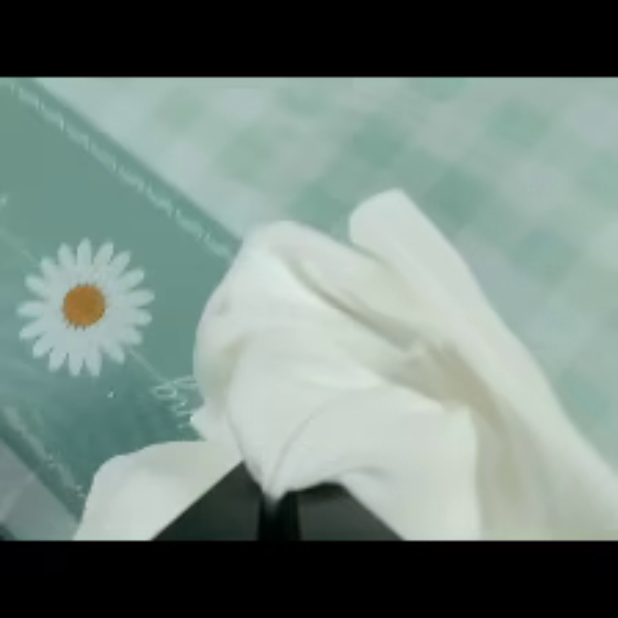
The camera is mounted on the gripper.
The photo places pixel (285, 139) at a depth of 536 mm.
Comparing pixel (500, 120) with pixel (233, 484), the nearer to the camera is pixel (233, 484).
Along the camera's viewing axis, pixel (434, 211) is 492 mm out.
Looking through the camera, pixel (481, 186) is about 489 mm away.
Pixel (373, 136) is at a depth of 517 mm.
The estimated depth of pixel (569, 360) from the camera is 449 mm.
